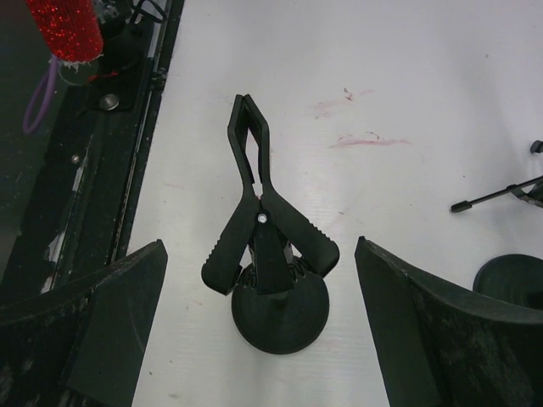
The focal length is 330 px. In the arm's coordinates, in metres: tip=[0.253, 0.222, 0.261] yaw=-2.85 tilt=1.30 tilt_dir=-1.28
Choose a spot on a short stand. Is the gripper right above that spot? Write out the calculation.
Short stand: at (510, 279)
Spot straight below the gripper: (260, 249)
Gap right in the image ≈ 0.268 m
Gap up in the image ≈ 0.030 m, ignoring height (the point only appears below the landing spot because of the viewpoint)
Image right, in the arm's axes = (cos(yaw), sin(yaw)) = (cos(-2.85), sin(-2.85)) = (-0.958, -0.287)
Image up, in the arm's axes = (-sin(yaw), cos(yaw)) = (0.287, -0.958)
Move = gap right × image right + gap up × image up = 0.268 × (-0.958, -0.287) + 0.030 × (0.287, -0.958) = (-0.248, -0.106) m
Goal = tip + move = (0.253, 0.222) + (-0.248, -0.106) = (0.005, 0.116) m
Distance to move = √((-0.248)² + (-0.106)²) = 0.270 m
Lined up (within 0.02 m)? 0.270 ≥ 0.02, so no
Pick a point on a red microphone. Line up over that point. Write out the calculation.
Red microphone: at (66, 23)
Spot straight below the gripper: (260, 249)
Gap right in the image ≈ -0.131 m
Gap up in the image ≈ 0.159 m
Image right, in the arm's axes = (cos(yaw), sin(yaw)) = (cos(-2.85), sin(-2.85)) = (-0.958, -0.287)
Image up, in the arm's axes = (-sin(yaw), cos(yaw)) = (0.287, -0.958)
Move = gap right × image right + gap up × image up = -0.131 × (-0.958, -0.287) + 0.159 × (0.287, -0.958) = (0.171, -0.115) m
Goal = tip + move = (0.253, 0.222) + (0.171, -0.115) = (0.424, 0.107) m
Distance to move = √(0.171² + (-0.115)²) = 0.206 m
Lined up before the move (within 0.02 m)? 0.206 ≥ 0.02, so no
